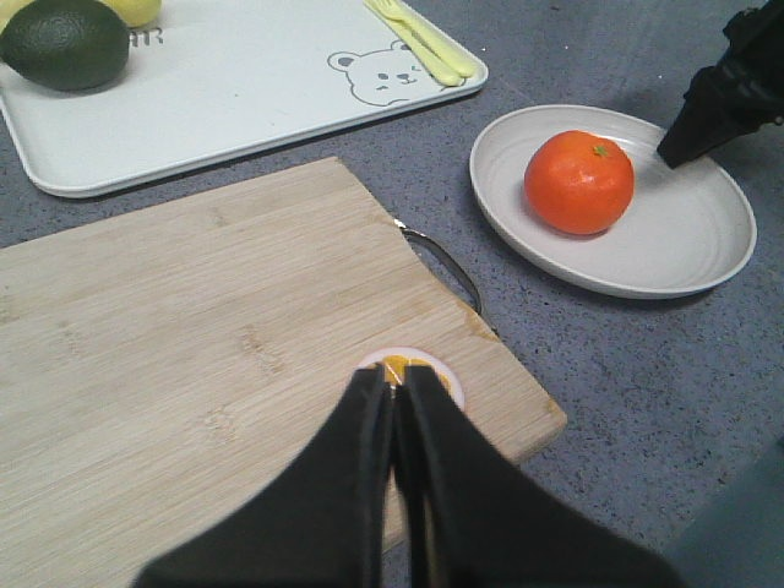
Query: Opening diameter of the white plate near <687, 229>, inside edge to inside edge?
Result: ~19.1 cm
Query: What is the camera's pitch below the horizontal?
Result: ~49°
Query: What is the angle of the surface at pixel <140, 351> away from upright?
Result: ~90°
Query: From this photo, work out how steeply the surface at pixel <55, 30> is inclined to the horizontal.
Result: ~46°
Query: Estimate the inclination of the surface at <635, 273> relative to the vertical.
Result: ~88°
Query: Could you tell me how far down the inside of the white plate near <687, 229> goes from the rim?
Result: ~2.6 cm
